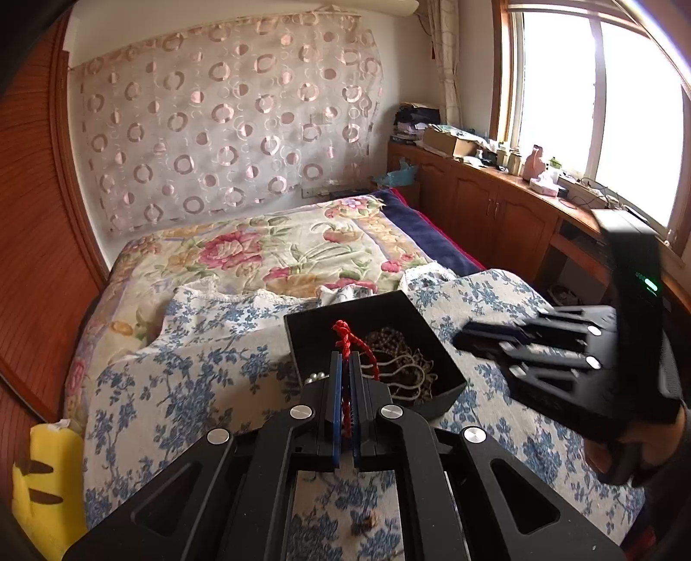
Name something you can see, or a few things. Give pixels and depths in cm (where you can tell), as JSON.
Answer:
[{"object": "yellow plush toy", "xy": [43, 475]}, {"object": "box", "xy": [302, 328], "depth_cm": 25.9}, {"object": "red cord bracelet", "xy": [344, 337]}, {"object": "blue-flowered cloth", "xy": [194, 389], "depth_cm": 24.2}]

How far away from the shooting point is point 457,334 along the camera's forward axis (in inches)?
7.46

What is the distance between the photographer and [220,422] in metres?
0.215

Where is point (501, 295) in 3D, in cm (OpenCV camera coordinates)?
(24.3, 0.3, 36.3)

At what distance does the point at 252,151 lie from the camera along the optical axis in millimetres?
1617

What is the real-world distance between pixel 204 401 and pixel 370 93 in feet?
7.165

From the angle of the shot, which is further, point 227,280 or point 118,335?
point 227,280

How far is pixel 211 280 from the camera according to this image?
0.843 metres

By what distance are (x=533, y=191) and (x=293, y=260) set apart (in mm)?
1233

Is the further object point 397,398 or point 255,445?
point 397,398

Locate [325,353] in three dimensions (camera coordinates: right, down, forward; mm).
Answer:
(-21, 64, 279)

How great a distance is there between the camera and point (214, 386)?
24.7 centimetres

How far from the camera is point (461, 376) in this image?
0.198m

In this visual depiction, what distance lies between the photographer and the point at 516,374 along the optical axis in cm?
12.2

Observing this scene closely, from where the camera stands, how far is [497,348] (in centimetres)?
15.3

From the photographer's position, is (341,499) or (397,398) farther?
(397,398)

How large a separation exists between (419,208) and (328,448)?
199.5cm

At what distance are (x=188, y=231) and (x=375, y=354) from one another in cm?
121.6
